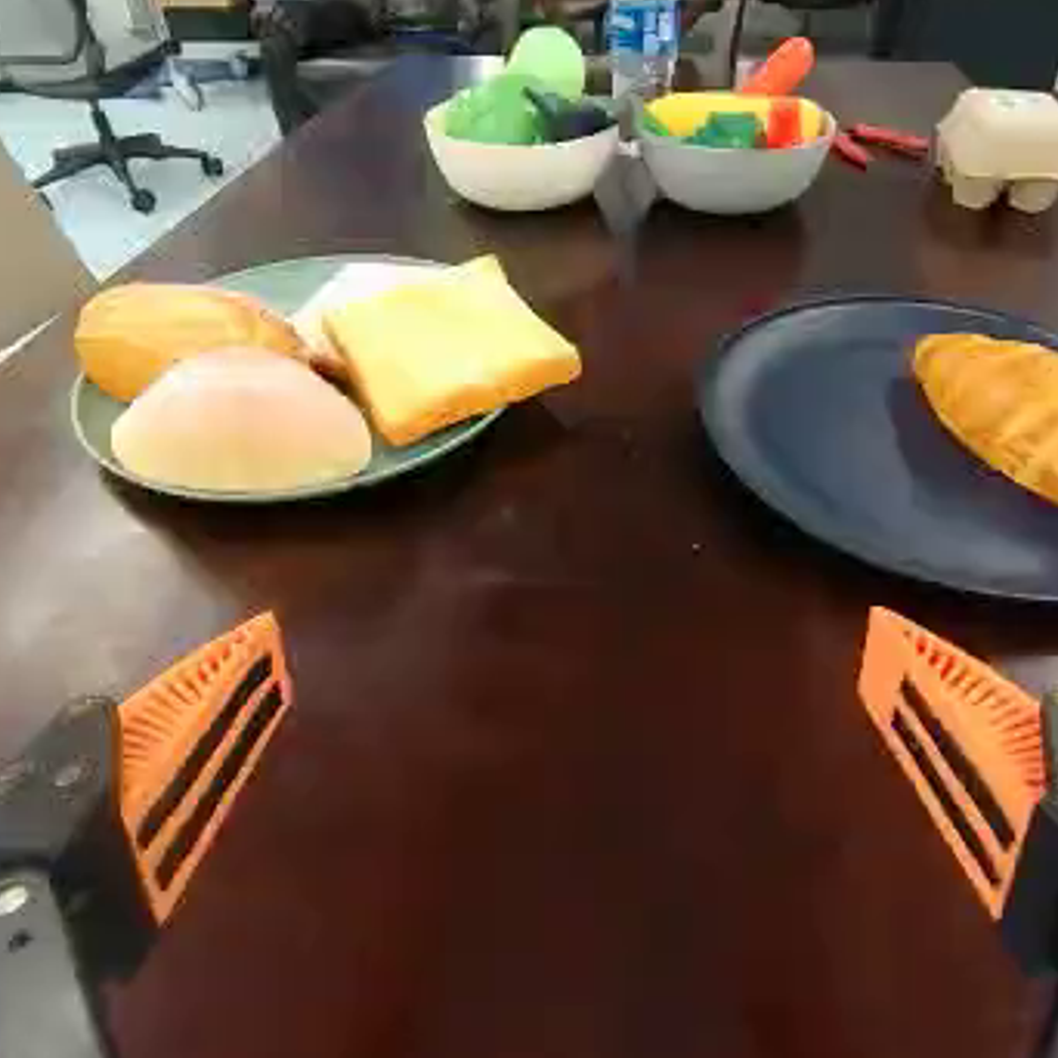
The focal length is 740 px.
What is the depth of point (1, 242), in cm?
70.2
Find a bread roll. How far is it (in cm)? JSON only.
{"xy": [180, 329], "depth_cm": 38.1}
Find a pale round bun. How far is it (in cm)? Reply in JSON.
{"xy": [242, 422], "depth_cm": 32.7}
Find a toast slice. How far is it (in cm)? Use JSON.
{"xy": [447, 351], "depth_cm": 39.5}
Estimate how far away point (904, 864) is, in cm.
23.3
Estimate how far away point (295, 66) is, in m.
2.34
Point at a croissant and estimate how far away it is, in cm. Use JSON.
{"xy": [1031, 422], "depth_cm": 35.4}
